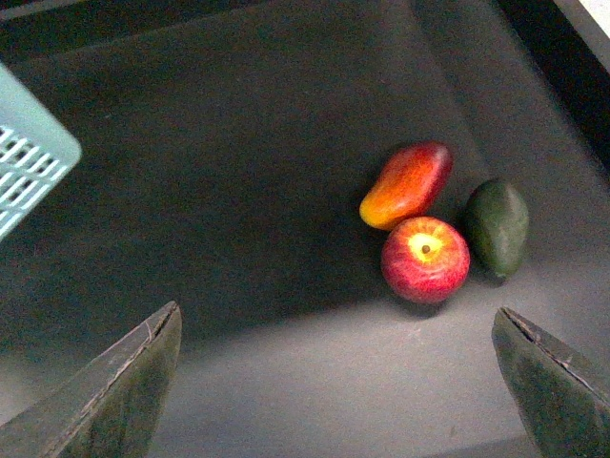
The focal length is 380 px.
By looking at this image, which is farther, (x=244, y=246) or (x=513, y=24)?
(x=513, y=24)

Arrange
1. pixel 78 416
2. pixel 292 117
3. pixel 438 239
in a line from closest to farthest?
1. pixel 78 416
2. pixel 438 239
3. pixel 292 117

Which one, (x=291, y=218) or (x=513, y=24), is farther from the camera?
(x=513, y=24)

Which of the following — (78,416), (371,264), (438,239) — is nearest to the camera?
(78,416)

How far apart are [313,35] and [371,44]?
0.285 feet

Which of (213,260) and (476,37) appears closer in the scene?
(213,260)

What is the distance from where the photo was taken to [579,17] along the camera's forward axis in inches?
17.00

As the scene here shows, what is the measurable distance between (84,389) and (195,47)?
60.3 centimetres

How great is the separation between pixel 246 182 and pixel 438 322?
0.265 metres

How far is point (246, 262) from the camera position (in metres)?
0.413

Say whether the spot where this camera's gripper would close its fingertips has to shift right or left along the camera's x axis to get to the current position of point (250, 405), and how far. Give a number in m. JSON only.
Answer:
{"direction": "left", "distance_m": 0.060}

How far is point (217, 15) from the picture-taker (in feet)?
1.949

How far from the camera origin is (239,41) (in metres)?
0.564

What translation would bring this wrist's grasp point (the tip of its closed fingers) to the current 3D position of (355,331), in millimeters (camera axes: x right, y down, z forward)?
(42, 73, 270)

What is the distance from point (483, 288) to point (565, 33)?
0.323 meters

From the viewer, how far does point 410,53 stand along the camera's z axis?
1.704 ft

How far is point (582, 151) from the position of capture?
428 mm

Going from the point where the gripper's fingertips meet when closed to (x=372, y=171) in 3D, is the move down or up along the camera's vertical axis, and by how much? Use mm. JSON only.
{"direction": "up", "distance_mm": 95}

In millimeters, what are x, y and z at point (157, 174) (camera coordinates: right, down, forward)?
(-187, -75, 479)

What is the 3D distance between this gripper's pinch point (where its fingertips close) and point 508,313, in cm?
4.4

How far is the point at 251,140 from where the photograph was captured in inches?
19.07

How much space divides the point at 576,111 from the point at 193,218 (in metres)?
0.469

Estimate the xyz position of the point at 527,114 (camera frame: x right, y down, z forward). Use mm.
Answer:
(270, -145, 457)

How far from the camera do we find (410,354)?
356mm

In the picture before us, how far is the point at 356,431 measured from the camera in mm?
337

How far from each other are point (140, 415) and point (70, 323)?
400 mm

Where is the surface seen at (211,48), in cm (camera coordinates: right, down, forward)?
(-14.1, -27.8, 56.5)
